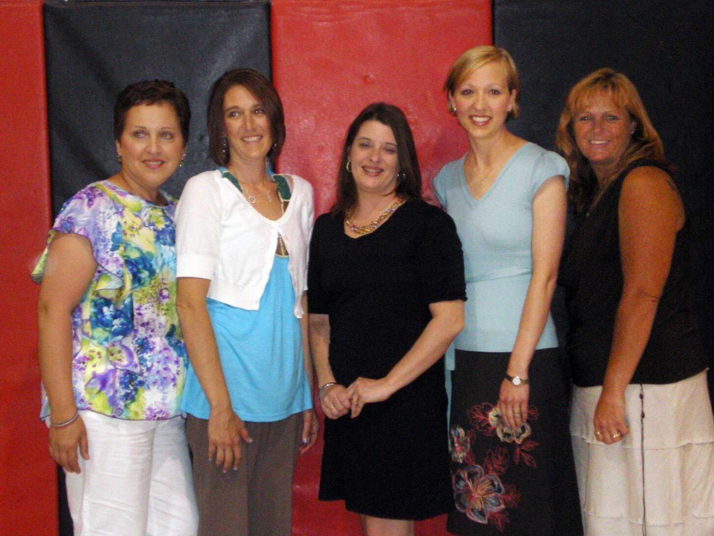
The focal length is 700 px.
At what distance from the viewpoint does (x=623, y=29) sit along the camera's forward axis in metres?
2.60

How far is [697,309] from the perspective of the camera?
2.62 meters

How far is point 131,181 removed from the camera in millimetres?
2016

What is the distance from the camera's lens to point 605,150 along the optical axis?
2.12 meters

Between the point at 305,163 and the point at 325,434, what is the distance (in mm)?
1084

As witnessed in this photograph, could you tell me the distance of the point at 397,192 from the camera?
2.04 m

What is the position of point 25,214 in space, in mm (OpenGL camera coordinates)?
(-1222, 197, -2587)

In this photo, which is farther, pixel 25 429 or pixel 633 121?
pixel 25 429

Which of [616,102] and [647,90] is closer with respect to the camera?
[616,102]

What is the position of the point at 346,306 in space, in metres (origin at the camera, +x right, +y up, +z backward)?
(-0.03, -0.11, -1.96)

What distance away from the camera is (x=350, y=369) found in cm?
194

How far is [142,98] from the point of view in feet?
6.54

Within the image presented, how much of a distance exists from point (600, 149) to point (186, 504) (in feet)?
5.38

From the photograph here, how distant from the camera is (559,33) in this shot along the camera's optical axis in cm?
260

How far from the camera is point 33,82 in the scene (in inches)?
101

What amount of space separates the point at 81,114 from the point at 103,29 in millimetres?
321

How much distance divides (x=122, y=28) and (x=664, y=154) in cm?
208

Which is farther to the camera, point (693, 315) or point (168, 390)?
point (693, 315)

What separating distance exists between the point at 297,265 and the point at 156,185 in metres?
0.47

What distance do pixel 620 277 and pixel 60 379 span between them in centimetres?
154

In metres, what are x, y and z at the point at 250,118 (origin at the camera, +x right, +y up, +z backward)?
(-0.31, 0.43, -2.01)
